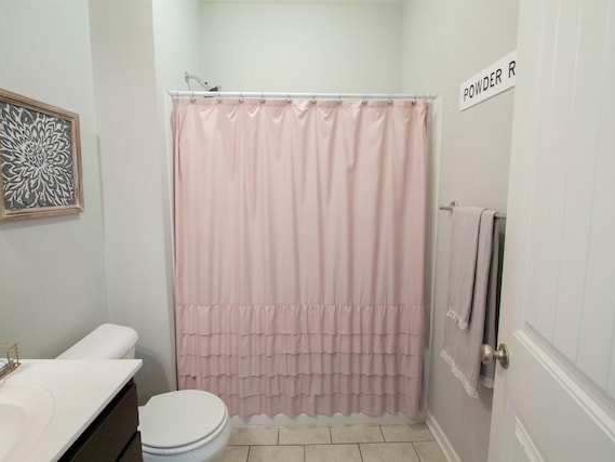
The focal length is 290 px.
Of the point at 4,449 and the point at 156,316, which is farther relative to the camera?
the point at 156,316

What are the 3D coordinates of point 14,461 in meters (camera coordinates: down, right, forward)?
(0.45, -0.58, 0.56)

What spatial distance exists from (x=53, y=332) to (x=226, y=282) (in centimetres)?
76

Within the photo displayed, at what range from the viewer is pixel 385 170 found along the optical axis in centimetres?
161

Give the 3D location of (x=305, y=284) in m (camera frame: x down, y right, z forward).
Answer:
(0.31, -0.01, 1.65)

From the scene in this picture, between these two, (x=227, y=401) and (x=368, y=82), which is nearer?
(x=227, y=401)

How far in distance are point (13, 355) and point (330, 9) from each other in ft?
8.50

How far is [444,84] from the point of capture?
149 centimetres

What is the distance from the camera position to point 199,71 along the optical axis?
6.80ft

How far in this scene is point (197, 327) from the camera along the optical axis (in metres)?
1.65

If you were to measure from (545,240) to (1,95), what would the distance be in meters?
1.64

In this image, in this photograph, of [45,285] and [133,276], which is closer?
[45,285]

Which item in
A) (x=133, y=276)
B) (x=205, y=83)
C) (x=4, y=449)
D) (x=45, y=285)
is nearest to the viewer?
(x=4, y=449)

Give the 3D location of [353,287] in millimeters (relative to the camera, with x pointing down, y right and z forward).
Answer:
(327, 271, 1662)

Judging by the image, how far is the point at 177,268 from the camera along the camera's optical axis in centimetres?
163

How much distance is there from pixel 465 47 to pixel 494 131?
481 mm

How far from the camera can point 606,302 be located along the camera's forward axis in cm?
45

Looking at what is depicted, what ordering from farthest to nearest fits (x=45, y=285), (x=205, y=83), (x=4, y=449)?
(x=205, y=83) → (x=45, y=285) → (x=4, y=449)

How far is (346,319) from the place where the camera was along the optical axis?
5.47ft

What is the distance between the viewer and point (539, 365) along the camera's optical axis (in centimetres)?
61

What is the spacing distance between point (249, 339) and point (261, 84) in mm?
1778

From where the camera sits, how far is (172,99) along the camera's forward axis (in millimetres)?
1577

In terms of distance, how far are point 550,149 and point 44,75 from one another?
1.73 metres
